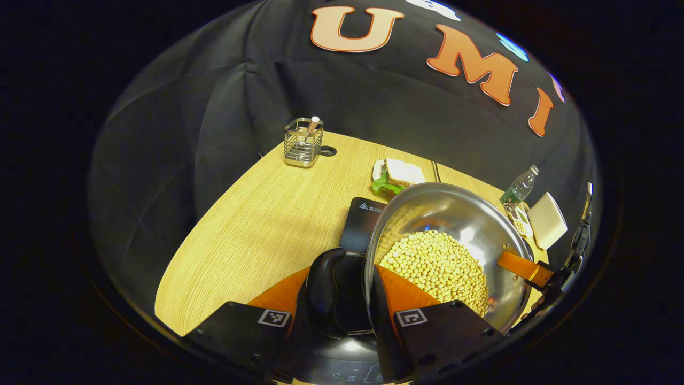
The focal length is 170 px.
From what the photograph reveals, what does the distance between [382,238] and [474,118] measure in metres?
0.589

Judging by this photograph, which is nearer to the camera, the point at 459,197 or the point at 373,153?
the point at 459,197

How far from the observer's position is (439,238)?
211 millimetres

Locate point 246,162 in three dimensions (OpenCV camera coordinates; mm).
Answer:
(-386, -142, 613)

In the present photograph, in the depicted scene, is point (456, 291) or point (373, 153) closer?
point (456, 291)

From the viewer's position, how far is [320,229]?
268 millimetres

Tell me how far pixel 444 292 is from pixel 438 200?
0.140 meters

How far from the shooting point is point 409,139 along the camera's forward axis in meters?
0.589

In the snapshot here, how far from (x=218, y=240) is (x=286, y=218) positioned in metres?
0.123

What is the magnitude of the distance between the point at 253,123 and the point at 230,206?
485 mm

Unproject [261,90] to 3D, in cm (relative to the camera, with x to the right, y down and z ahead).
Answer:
(-31.3, -45.2, 49.9)

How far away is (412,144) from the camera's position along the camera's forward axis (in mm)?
596

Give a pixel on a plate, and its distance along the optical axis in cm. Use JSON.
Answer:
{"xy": [378, 172], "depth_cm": 42.1}

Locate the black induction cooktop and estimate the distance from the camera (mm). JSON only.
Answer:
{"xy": [368, 216], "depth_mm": 258}

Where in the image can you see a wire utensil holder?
(303, 141)

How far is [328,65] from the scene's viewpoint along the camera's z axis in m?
0.443

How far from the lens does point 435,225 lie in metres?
0.222

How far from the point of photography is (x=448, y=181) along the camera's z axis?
487 millimetres

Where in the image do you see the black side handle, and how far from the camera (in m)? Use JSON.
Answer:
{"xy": [323, 289], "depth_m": 0.093}

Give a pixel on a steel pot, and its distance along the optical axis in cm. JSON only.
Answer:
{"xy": [443, 214], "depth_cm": 21.9}

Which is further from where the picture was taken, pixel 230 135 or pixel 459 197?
pixel 230 135

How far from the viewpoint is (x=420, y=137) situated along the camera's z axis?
0.565 metres
